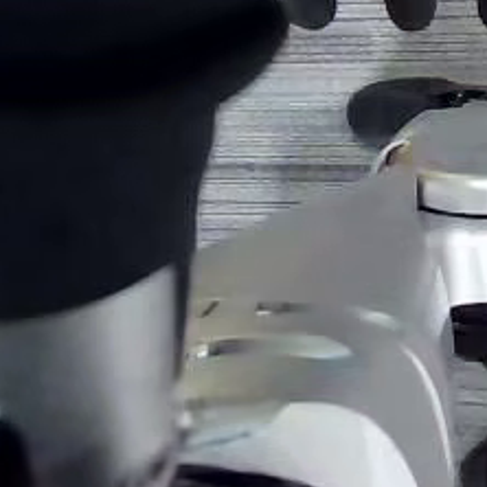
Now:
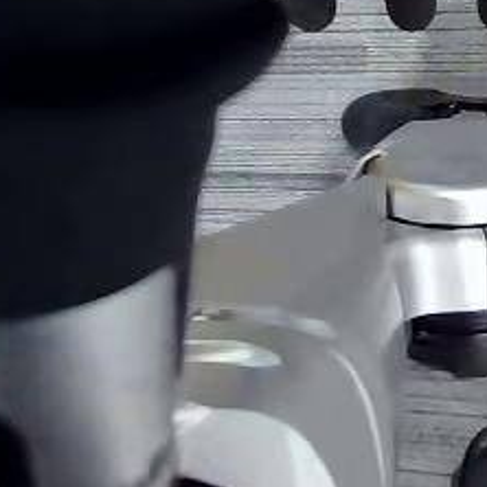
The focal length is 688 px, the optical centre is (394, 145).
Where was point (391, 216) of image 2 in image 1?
[422, 206]
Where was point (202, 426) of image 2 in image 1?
[282, 421]
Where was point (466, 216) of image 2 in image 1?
out of view
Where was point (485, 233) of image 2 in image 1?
out of view
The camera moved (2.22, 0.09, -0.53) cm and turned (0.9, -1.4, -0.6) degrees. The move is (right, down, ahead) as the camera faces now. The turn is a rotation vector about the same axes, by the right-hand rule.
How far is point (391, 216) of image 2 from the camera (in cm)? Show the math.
Match in image 1: (422, 206)
Lens distortion: small
Corrected for the turn = (422, 206) rotated by (-0.9, 1.4, 0.6) degrees = (438, 217)
Disparity in x = 438 - 391 = 47 px
Pixels from centre = 438 - 394 = 44 px
Depth = (focal length × move right - pixels from centre × move ahead) / disparity = (688 × 2.22 - 44 × (-0.53)) / 47 = (1527.36 - (-23.32)) / 47 = 1550.68 / 47 = 33.0 cm
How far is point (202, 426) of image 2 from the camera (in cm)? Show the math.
Match in image 1: (282, 421)
Lens distortion: small
Corrected for the turn = (282, 421) rotated by (-0.9, 1.4, 0.6) degrees = (296, 431)
Disparity in x = 296 - 202 = 94 px
Pixels from centre = 296 - 394 = -98 px
Depth = (focal length × move right - pixels from centre × move ahead) / disparity = (688 × 2.22 - (-98) × (-0.53)) / 94 = (1527.36 - 51.94) / 94 = 1475.42 / 94 = 15.7 cm
